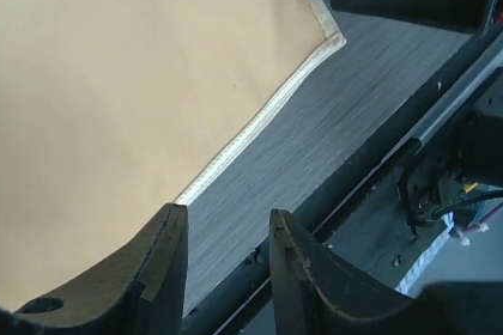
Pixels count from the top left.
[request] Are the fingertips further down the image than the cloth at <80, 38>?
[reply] Yes.
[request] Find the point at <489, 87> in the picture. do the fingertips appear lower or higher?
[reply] In the picture, the fingertips appear lower than the point at <489, 87>.
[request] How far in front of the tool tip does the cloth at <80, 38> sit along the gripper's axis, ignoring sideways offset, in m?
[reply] Around 0.087 meters forward.
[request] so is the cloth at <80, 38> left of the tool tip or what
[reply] Yes.
